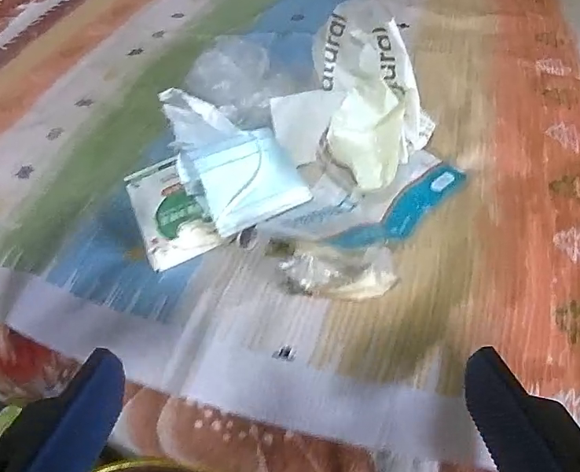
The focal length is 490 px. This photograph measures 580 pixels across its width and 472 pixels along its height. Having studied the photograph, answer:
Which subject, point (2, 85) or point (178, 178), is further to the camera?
point (2, 85)

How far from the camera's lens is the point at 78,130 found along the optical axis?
491 mm

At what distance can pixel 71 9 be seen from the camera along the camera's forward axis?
774 mm

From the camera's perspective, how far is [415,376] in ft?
0.914

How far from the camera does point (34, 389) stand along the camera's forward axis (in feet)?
1.142

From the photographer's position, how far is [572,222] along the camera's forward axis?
1.140 feet

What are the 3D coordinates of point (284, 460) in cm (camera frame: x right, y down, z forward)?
(-0.3, 13.6, 27.1)

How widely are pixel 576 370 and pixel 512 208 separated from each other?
5.72 inches

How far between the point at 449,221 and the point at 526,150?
0.125 meters

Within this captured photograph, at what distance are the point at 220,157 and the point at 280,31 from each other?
33.4 cm

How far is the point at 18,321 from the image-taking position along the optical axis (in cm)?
33.4

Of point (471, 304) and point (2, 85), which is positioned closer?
point (471, 304)

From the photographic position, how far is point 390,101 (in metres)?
0.333

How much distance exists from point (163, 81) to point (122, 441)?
1.317 feet

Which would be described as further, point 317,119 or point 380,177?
point 317,119

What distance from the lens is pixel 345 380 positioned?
28.4 cm

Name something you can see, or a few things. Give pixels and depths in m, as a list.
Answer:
- carton (173,216): 0.357 m

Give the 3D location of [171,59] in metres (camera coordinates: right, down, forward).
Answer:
(-0.151, -0.224, 0.574)
